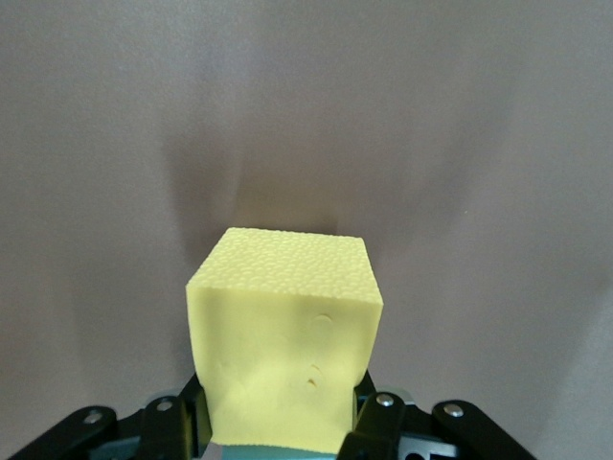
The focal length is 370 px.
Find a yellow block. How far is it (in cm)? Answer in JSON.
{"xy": [285, 304], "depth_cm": 11.3}
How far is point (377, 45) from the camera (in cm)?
14.8
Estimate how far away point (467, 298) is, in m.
0.20
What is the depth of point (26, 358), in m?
0.18
